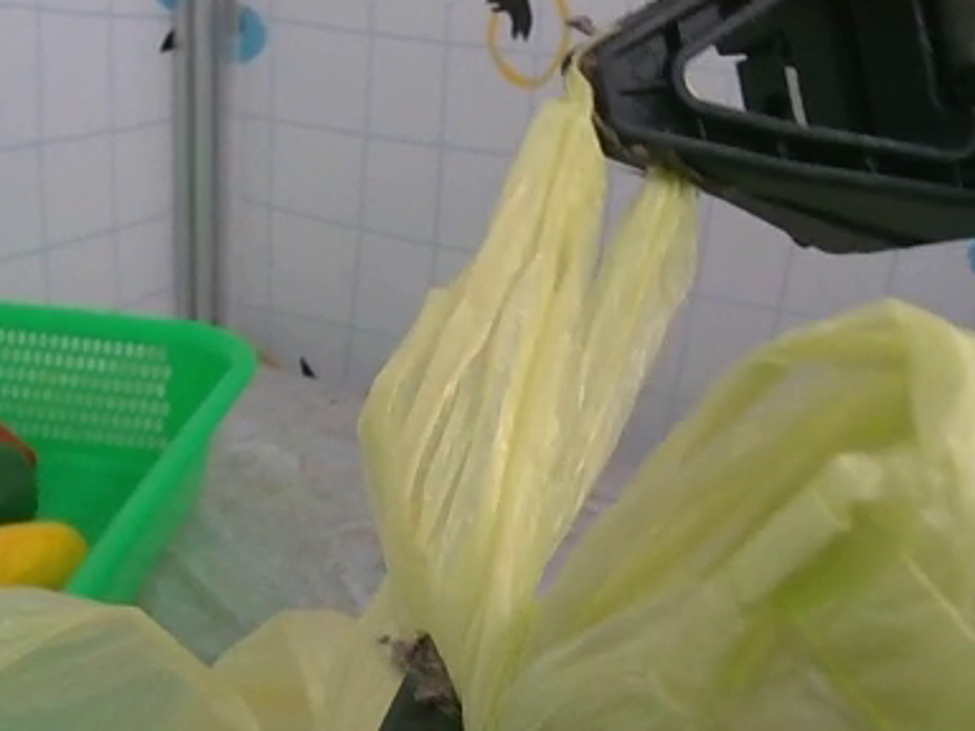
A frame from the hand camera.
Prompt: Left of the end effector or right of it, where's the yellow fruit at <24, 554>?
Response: Left.

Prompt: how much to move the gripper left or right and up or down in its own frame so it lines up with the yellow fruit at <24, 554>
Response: Left: 21.4 cm / down: 23.8 cm.

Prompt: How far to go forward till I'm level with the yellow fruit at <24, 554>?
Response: 30.9 cm.

